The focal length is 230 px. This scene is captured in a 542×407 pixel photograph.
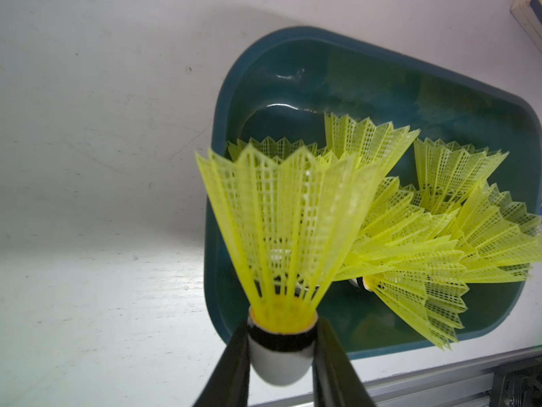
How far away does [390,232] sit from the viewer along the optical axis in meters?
0.137

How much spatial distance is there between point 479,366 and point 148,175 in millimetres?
413

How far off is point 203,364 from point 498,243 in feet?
0.745

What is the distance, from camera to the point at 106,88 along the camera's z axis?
0.474ft

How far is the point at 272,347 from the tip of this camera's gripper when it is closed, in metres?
0.023

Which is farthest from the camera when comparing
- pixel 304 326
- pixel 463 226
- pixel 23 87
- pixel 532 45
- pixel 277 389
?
pixel 532 45

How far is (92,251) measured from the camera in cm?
15.4

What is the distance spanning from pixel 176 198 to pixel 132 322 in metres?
0.086

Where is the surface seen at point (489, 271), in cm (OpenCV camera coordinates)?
(15.1, 4.4, 14.8)

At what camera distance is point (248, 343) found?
81mm

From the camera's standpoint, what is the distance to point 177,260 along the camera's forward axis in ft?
0.547

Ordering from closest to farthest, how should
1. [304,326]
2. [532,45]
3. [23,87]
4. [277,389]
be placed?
[304,326] < [23,87] < [277,389] < [532,45]

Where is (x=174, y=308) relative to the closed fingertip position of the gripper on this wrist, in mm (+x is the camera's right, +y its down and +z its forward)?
(-75, 21, 75)

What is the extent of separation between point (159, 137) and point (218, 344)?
0.150 m

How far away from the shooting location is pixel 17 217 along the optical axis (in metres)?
0.143

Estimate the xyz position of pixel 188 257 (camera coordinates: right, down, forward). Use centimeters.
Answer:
(-5.9, 3.6, 16.8)

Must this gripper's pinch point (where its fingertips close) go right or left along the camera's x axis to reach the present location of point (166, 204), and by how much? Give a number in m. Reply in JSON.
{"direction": "left", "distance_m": 0.077}

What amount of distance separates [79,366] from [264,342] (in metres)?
0.163

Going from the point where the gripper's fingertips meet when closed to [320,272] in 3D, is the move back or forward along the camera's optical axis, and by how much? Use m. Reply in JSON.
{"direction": "back", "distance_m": 0.018}

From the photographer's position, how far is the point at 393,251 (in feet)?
0.440

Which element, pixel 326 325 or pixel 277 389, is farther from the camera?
pixel 277 389

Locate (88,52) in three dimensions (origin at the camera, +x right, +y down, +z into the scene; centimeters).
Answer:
(-10.7, -8.4, 14.1)

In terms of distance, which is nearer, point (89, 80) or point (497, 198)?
point (89, 80)

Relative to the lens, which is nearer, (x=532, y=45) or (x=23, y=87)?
(x=23, y=87)

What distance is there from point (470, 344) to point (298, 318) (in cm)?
31.7

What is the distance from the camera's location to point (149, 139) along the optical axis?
0.503 feet

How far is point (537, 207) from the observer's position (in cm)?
16.2
